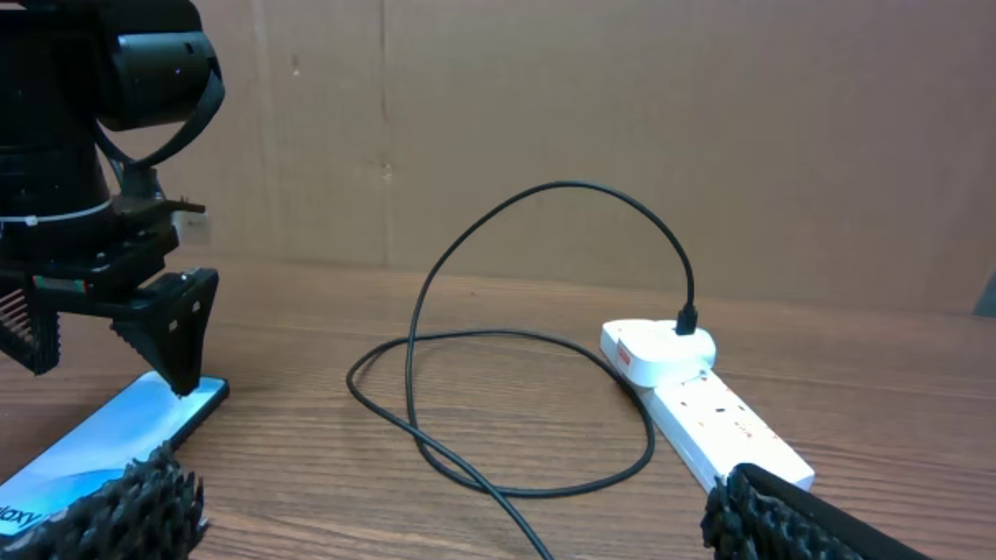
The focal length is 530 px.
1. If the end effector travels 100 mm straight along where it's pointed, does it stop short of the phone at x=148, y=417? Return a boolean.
True
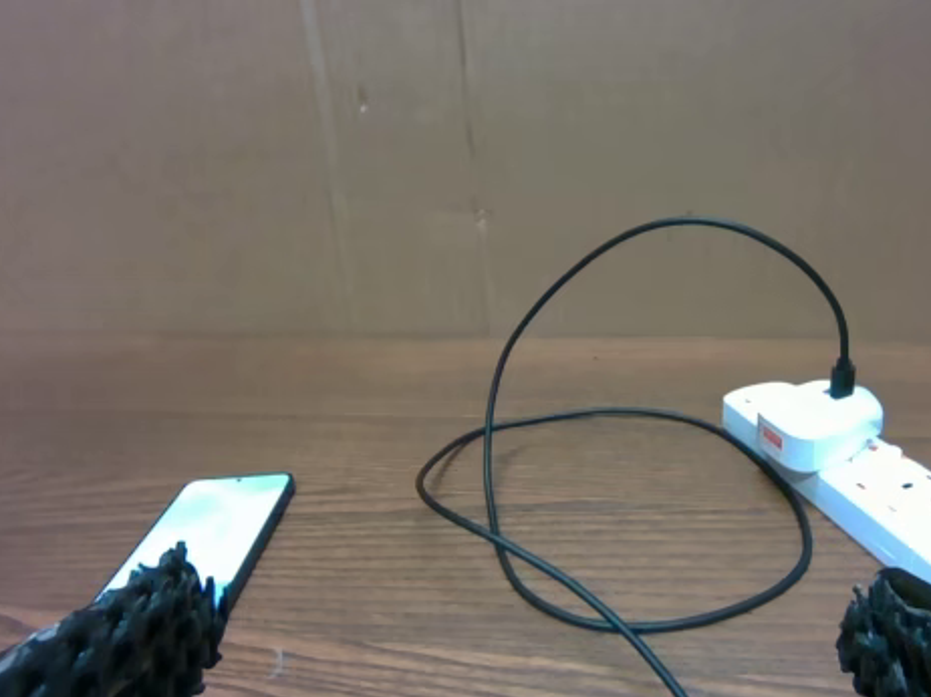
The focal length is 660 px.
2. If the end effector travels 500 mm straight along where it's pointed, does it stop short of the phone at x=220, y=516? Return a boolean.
False
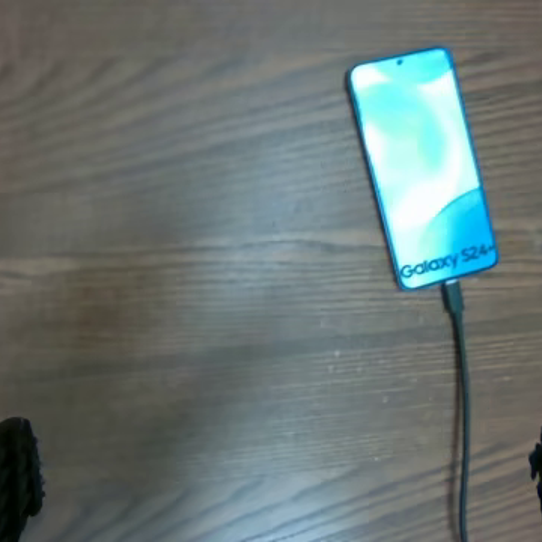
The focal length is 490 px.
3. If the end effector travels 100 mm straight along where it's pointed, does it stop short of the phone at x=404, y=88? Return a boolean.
True
